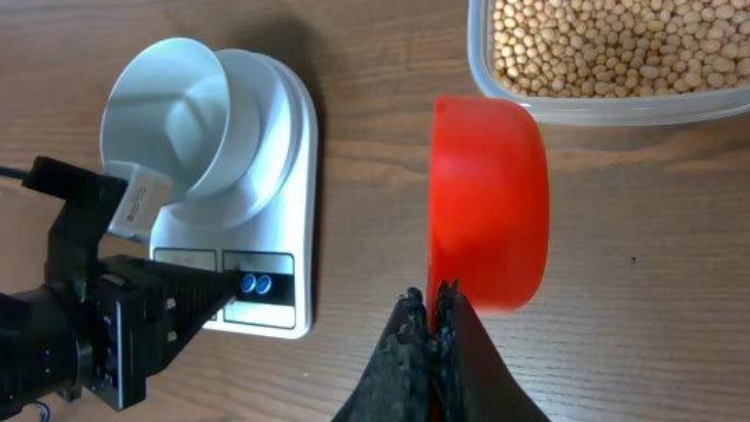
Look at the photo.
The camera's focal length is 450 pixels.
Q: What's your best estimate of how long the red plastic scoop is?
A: Approximately 5.5 cm
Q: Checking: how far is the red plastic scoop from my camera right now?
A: Approximately 10.7 cm
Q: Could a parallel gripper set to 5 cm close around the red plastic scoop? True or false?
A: True
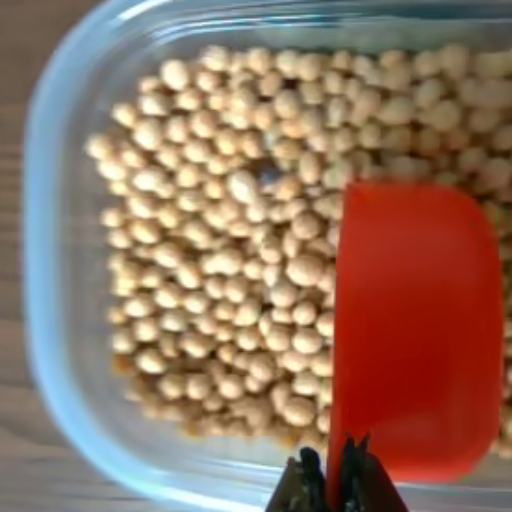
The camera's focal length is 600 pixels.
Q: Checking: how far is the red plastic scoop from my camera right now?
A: Approximately 10.7 cm
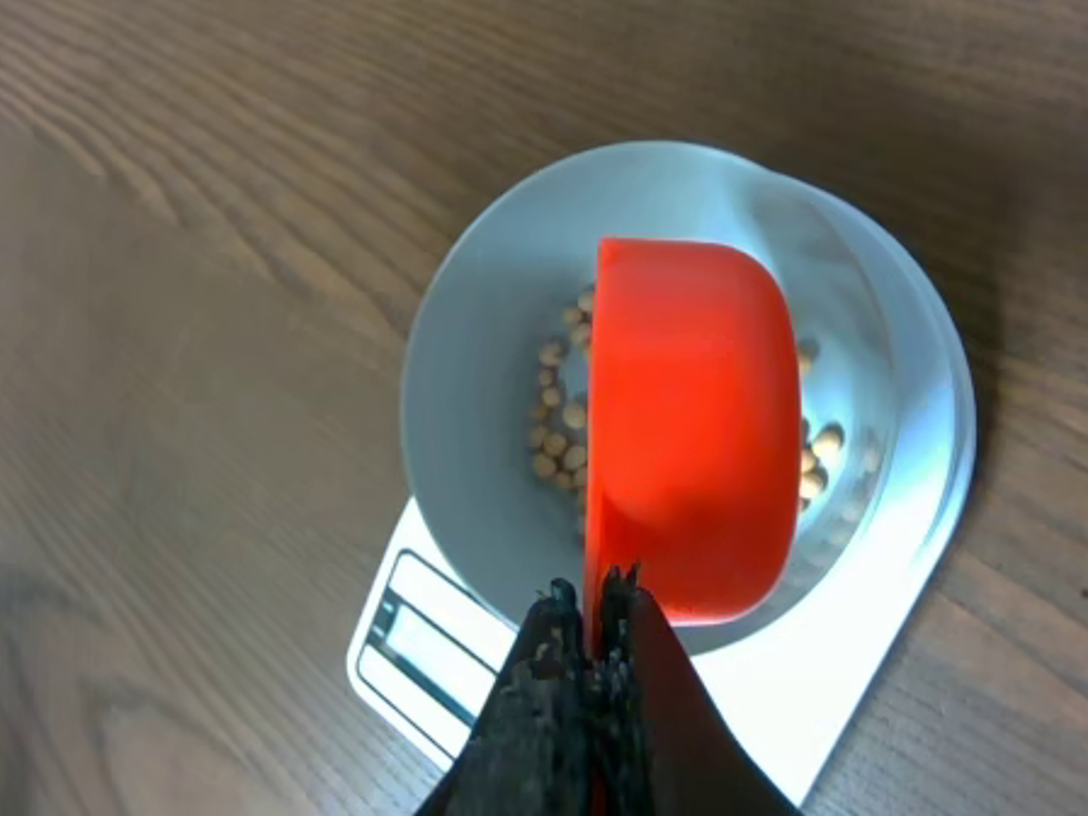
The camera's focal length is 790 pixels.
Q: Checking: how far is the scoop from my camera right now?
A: Approximately 10.9 cm
